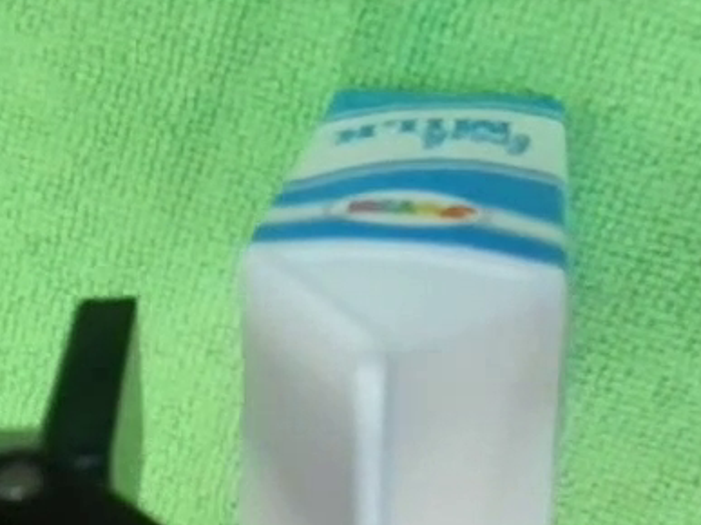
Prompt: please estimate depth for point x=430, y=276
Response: Point x=430, y=276 sits about 162mm away.

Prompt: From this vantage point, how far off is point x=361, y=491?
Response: 159mm or so.

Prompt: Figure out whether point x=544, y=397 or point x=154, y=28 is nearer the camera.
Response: It's point x=544, y=397.

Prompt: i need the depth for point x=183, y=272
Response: It's roughly 243mm from the lens.

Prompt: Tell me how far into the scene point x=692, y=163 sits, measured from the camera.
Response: About 218mm.

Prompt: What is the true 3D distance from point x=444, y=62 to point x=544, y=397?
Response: Estimated: 71mm.

